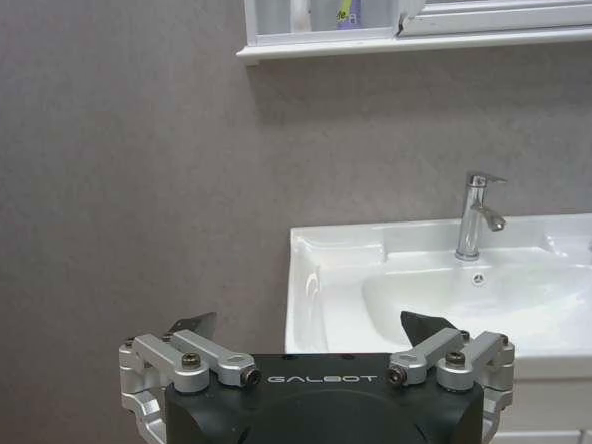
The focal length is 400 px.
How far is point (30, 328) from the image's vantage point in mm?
1031

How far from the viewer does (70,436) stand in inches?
44.95

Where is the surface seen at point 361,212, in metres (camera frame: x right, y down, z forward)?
(0.153, -0.021, 0.930)

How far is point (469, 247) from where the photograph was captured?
86.8 cm

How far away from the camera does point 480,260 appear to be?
2.857ft

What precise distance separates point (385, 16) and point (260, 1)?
0.254 meters

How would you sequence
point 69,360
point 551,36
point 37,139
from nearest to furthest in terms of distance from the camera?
point 551,36 → point 37,139 → point 69,360

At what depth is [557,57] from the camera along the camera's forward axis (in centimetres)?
83.1

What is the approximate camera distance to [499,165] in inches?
35.32

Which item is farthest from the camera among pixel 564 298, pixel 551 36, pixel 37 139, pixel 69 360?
pixel 69 360

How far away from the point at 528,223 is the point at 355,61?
539 mm

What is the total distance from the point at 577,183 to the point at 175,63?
3.089 ft

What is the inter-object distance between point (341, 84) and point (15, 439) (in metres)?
1.369

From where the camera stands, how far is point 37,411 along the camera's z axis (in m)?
1.114

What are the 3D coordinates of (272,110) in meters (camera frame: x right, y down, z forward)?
(-0.050, -0.243, 0.863)

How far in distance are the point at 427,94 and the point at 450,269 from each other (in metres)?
0.377

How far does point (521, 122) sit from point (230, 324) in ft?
2.742

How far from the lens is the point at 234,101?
0.859 m

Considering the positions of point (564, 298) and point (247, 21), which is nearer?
point (247, 21)

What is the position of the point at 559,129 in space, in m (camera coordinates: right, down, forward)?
(0.581, -0.203, 0.874)

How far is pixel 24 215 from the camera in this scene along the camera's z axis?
93.9 cm

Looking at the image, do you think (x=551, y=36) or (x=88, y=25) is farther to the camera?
(x=88, y=25)

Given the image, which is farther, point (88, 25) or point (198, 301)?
point (198, 301)
